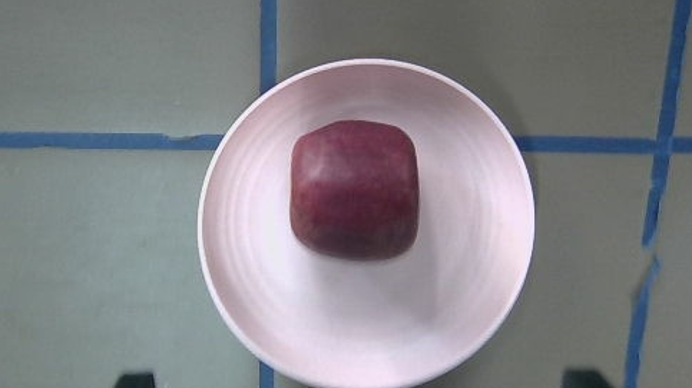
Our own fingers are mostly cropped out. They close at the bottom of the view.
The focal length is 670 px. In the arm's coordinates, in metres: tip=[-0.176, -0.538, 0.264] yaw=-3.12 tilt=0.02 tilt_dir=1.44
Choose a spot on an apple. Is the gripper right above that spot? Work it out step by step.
Apple: pixel (356, 192)
Going straight down, the gripper lands at: (340, 218)
Gap right in the picture ~ 0.007 m
Gap up in the picture ~ 0.014 m
Picture right, in the arm's axes = (cos(yaw), sin(yaw)) = (cos(-3.12), sin(-3.12)) = (-1.000, -0.022)
Picture up, in the arm's axes = (-sin(yaw), cos(yaw)) = (0.022, -1.000)
Move = gap right * picture right + gap up * picture up = 0.007 * (-1.000, -0.022) + 0.014 * (0.022, -1.000) = (-0.007, -0.014) m
New position = tip + move = (-0.176, -0.538) + (-0.007, -0.014) = (-0.183, -0.552) m
Distance to move = sqrt((-0.007)**2 + (-0.014)**2) = 0.016 m
Lined up (within 0.02 m)? 0.016 < 0.02, so yes
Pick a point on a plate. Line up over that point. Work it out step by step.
Plate: pixel (343, 325)
Going straight down, the gripper lands at: (340, 218)
Gap right in the picture ~ 0.002 m
Gap up in the picture ~ -0.088 m
Picture right, in the arm's axes = (cos(yaw), sin(yaw)) = (cos(-3.12), sin(-3.12)) = (-1.000, -0.022)
Picture up, in the arm's axes = (-sin(yaw), cos(yaw)) = (0.022, -1.000)
Move = gap right * picture right + gap up * picture up = 0.002 * (-1.000, -0.022) + (-0.088) * (0.022, -1.000) = (-0.004, 0.088) m
New position = tip + move = (-0.176, -0.538) + (-0.004, 0.088) = (-0.180, -0.450) m
Distance to move = sqrt((-0.004)**2 + 0.088**2) = 0.088 m
Already lined up (within 0.02 m)? 0.088 >= 0.02, so no
